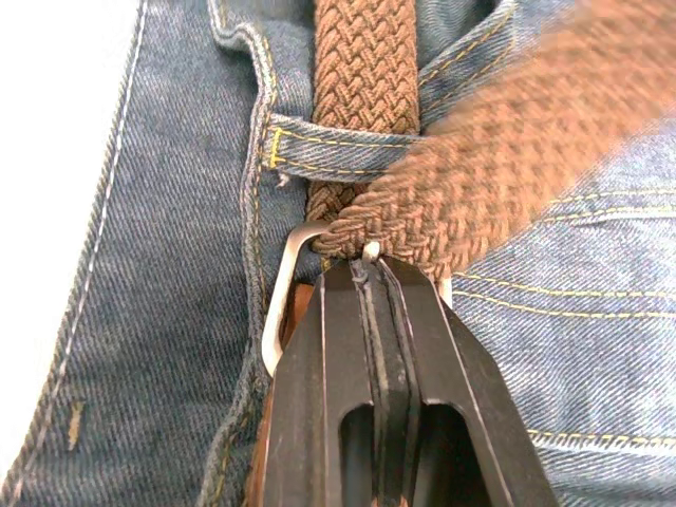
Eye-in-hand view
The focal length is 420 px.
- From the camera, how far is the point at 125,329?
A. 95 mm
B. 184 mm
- A.
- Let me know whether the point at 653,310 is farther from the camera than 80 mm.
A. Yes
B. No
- A.
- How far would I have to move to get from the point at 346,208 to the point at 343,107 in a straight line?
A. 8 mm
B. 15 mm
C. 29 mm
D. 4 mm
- C.
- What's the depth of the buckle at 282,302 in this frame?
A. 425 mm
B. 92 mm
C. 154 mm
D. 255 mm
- B.
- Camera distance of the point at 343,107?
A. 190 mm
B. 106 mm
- B.
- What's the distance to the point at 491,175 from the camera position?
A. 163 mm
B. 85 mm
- B.
